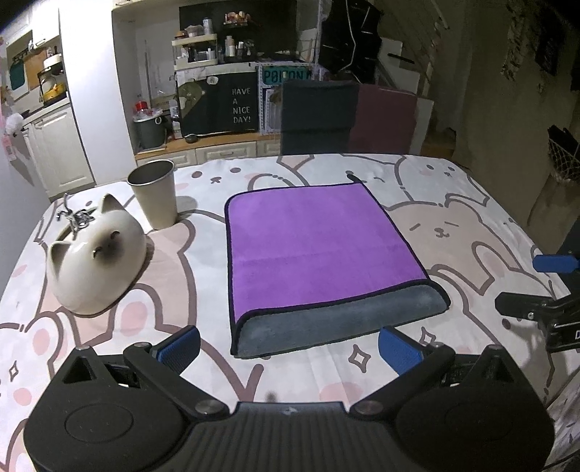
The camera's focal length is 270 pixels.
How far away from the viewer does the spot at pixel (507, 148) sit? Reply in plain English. The estimated depth of the spot at pixel (507, 148) from the camera is 184 centimeters.
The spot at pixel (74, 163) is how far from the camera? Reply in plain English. Relative to the camera, the spot at pixel (74, 163) sits at a depth of 165 centimeters.
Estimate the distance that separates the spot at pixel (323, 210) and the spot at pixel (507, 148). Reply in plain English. The estimated distance from the spot at pixel (507, 148) to the spot at pixel (323, 210) is 272 centimeters.
